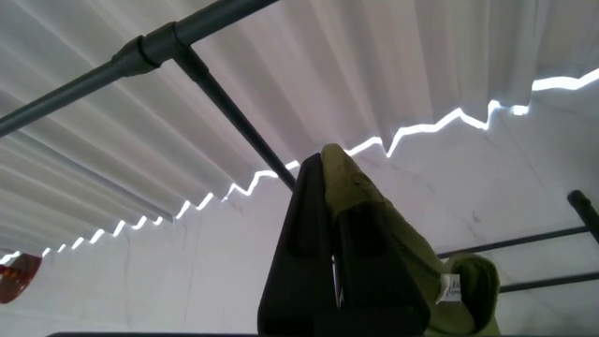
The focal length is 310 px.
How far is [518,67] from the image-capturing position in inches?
45.37

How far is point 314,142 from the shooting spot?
149.8 centimetres

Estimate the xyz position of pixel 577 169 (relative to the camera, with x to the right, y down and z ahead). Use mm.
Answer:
(1012, 4, 1099)

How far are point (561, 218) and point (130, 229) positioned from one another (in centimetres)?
218.9

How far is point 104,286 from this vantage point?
69.65 inches

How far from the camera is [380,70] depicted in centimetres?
120.2

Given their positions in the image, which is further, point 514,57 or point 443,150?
point 443,150

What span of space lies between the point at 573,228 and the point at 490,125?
1.646ft

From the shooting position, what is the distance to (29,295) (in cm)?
202.0

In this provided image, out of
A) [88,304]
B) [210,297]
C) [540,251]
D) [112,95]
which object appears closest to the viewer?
[540,251]

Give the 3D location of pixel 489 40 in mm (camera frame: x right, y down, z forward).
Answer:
(661, -445, 1051)

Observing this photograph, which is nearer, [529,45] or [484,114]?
[529,45]

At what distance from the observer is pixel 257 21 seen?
100.2 cm

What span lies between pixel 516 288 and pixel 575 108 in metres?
0.780

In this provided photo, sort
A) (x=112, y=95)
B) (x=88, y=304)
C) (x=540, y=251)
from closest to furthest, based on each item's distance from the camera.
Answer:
(x=540, y=251)
(x=112, y=95)
(x=88, y=304)

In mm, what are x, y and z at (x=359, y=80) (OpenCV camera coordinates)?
(242, -348, 1202)

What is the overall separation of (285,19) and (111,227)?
170.9 cm

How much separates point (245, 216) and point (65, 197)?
1.010 m

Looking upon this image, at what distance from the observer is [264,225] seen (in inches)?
60.58

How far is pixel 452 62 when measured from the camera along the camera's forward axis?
1.182 meters

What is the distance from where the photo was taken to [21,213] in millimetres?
1726

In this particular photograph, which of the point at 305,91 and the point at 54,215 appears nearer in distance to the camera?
the point at 305,91

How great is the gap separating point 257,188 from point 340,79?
0.764m
